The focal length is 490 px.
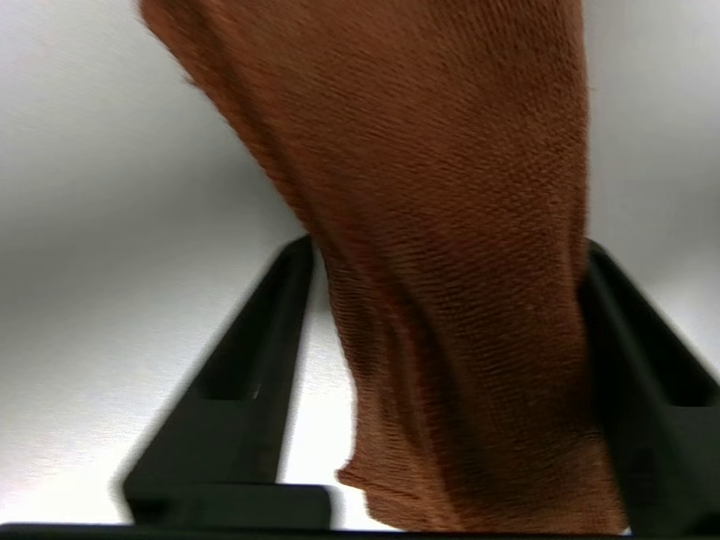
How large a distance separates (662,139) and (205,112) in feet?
0.438

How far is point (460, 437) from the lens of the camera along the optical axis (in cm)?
11.5

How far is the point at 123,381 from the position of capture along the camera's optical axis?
0.153 meters

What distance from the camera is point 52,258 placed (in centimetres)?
13.9

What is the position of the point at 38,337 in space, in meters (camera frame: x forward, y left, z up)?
(0.146, 0.092, -0.020)

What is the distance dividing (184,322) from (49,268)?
0.125ft

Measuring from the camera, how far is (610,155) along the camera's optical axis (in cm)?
14.4

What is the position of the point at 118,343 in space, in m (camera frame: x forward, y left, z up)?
(0.148, 0.071, -0.022)

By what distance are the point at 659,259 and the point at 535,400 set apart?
8.4 cm

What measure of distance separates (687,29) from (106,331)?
0.189 meters

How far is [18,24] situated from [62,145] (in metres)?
0.028

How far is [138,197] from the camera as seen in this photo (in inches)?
5.34

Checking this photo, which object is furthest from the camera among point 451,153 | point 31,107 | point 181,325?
point 181,325

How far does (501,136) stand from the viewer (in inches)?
3.96

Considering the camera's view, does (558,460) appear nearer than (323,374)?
Yes

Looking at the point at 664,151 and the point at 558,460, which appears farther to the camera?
the point at 664,151

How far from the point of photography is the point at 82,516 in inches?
6.58

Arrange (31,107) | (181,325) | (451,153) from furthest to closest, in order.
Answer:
(181,325), (31,107), (451,153)

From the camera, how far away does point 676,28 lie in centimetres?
13.4

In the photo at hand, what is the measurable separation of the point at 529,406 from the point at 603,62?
3.89 inches

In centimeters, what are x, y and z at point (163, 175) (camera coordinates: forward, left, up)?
(13.4, 5.2, 2.5)

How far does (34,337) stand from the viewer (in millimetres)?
146

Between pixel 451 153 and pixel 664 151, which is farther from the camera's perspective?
pixel 664 151
